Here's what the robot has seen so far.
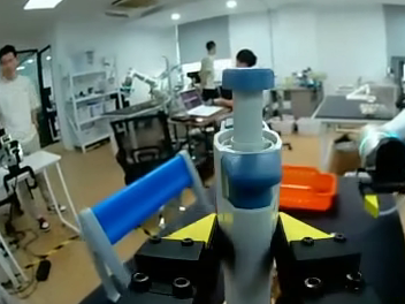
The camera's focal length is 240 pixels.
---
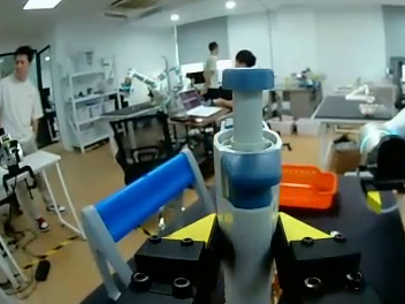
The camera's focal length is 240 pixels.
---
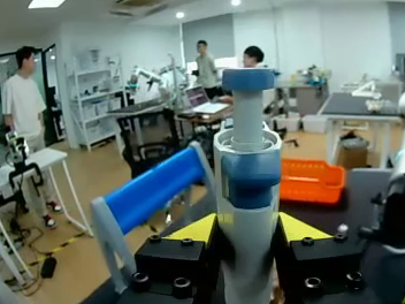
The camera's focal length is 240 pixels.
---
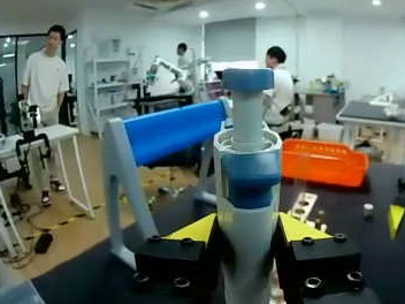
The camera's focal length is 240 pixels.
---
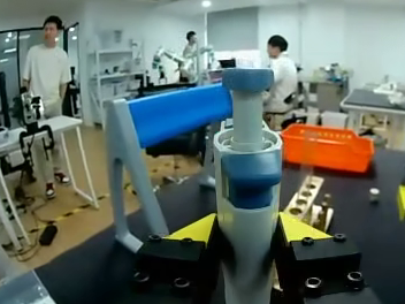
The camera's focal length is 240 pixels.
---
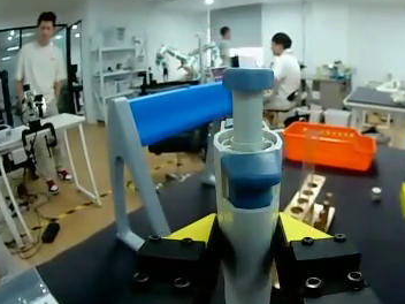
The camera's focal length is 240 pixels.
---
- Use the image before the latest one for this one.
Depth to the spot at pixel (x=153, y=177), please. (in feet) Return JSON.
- {"value_ft": 8.0}
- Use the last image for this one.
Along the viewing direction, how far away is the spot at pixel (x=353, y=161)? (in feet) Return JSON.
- {"value_ft": 2.0}
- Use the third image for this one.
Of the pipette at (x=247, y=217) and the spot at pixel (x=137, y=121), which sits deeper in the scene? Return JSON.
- {"value": "spot at pixel (x=137, y=121)"}
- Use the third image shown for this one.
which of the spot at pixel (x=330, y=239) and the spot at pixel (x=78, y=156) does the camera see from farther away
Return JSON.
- {"value": "spot at pixel (x=78, y=156)"}
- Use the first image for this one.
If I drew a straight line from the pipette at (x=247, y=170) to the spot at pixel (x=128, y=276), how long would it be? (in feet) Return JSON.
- {"value_ft": 1.3}
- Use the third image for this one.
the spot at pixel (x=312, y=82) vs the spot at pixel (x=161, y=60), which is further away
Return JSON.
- {"value": "spot at pixel (x=161, y=60)"}
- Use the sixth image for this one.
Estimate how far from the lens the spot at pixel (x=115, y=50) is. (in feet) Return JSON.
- {"value_ft": 14.3}
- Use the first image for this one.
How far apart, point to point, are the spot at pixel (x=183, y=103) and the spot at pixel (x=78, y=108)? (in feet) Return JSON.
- {"value_ft": 9.4}
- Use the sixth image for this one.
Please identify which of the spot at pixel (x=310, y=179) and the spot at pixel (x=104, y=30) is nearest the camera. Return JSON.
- {"value": "spot at pixel (x=310, y=179)"}
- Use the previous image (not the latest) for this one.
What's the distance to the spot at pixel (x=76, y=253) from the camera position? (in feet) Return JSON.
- {"value_ft": 1.3}
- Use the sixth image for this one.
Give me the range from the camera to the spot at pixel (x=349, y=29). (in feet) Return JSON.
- {"value_ft": 13.3}
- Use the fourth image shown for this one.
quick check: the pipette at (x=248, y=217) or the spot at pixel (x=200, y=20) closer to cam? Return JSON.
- {"value": "pipette at (x=248, y=217)"}
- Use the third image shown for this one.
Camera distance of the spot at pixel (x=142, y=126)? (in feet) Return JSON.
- {"value_ft": 5.8}
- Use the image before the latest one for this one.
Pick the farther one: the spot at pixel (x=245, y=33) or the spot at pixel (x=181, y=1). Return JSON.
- {"value": "spot at pixel (x=245, y=33)"}
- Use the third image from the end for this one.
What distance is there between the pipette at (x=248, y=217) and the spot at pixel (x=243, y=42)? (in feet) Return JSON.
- {"value_ft": 20.9}
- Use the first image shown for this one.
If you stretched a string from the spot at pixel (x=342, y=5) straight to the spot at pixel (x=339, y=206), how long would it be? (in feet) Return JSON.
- {"value_ft": 17.2}
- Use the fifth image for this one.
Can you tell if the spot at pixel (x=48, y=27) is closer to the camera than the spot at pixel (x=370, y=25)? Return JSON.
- {"value": true}
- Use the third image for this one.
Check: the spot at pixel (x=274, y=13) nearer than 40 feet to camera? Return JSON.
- {"value": true}
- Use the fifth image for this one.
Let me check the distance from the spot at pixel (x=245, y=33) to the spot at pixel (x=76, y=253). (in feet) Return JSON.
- {"value_ft": 20.5}
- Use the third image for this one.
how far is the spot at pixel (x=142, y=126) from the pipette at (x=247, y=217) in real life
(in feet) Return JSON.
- {"value_ft": 5.7}
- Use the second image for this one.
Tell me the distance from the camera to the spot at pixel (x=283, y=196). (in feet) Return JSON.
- {"value_ft": 2.4}
